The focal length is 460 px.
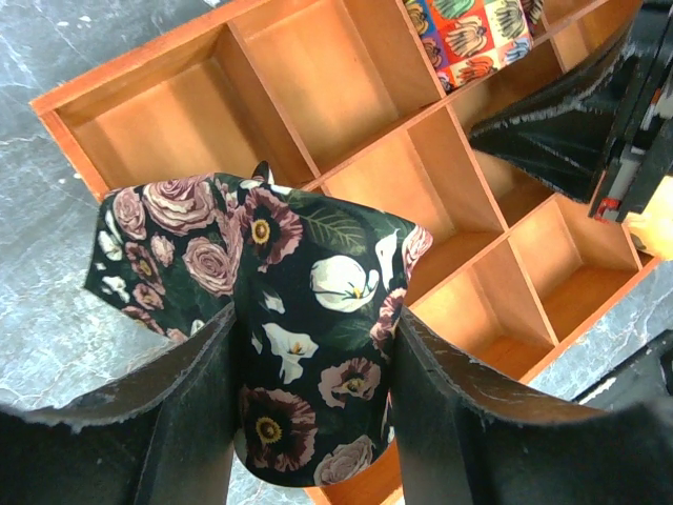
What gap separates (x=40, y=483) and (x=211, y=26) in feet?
0.635

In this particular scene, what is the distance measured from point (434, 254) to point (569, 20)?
0.524 feet

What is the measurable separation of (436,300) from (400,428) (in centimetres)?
19.8

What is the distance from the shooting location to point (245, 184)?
11.4cm

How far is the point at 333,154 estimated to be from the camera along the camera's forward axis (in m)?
0.271

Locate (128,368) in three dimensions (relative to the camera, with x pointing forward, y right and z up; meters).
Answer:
(0.239, -0.111, -0.062)

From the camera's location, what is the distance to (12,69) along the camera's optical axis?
0.210m

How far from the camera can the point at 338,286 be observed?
0.344 feet

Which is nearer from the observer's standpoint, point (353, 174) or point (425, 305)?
point (353, 174)

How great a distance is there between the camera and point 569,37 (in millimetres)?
332

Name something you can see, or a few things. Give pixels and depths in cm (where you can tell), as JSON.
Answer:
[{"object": "rolled tie", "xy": [311, 305]}, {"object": "tray", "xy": [322, 74], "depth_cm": 26.6}]

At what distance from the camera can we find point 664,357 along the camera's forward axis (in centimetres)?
39.5

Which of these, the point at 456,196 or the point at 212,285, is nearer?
the point at 212,285

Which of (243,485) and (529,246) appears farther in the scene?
(529,246)

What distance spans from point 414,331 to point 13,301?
0.677 feet

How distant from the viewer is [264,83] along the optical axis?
0.208 m

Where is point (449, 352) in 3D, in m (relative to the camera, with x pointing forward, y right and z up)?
(0.099, 0.024, -0.022)

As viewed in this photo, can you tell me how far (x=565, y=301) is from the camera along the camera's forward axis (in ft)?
1.059
